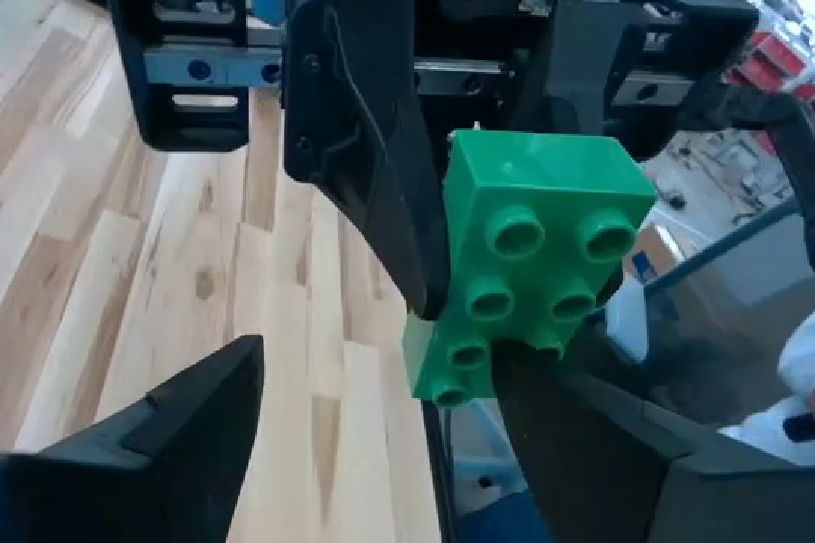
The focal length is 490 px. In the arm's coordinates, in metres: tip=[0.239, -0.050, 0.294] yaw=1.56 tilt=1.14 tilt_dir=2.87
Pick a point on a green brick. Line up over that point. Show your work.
Green brick: at (550, 195)
Going straight down, the gripper lands at: (389, 361)
Gap right in the picture ≈ 0.004 m
Gap up in the picture ≈ 0.009 m
Picture right, in the arm's axes = (cos(yaw), sin(yaw)) = (cos(1.56), sin(1.56)) = (0.011, 1.000)
Picture up, in the arm's axes = (-sin(yaw), cos(yaw)) = (-1.000, 0.011)
Move = gap right × picture right + gap up × picture up = 0.004 × (0.011, 1.000) + 0.009 × (-1.000, 0.011) = (-0.009, 0.004) m
Target = tip + move = (0.239, -0.050) + (-0.009, 0.004) = (0.230, -0.046) m
Distance to move = √((-0.009)² + 0.004²) = 0.010 m
Lined up to begin with (within 0.02 m)? 0.010 < 0.02, so yes
